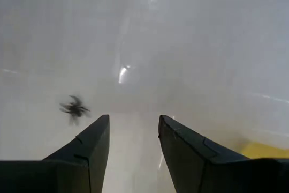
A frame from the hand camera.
[request] How far should I advance the hand so its fingertips are level with the black spider at (74,108)?
a: 363 mm
b: 176 mm
c: 750 mm
d: 85 mm
[reply] d
[request] On which side, left or right, of the fingers is the black spider at (74,108)?
a: right
b: left
[reply] b
